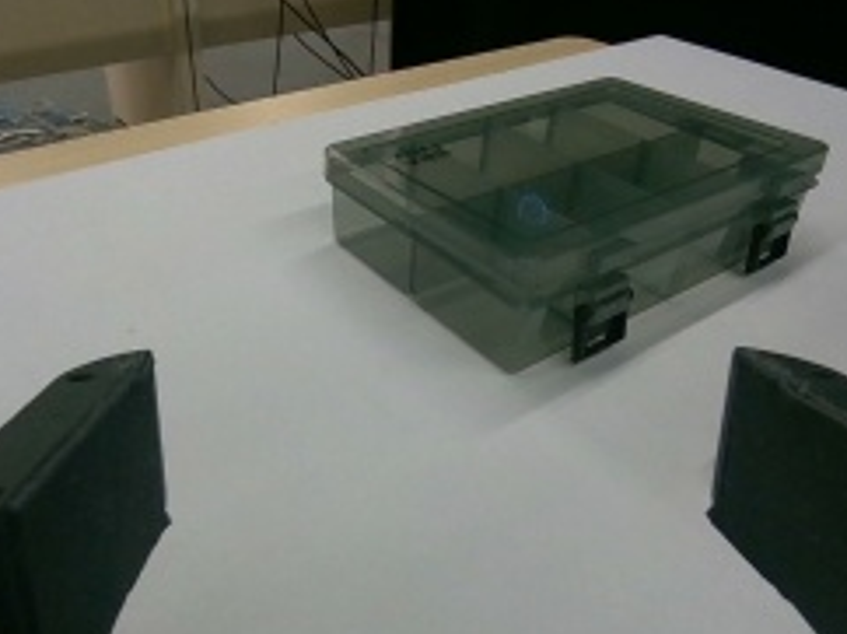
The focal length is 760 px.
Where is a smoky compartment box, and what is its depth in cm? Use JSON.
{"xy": [512, 239], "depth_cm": 27.6}
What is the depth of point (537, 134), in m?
0.42
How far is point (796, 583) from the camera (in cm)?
8.7
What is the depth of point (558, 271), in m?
0.27
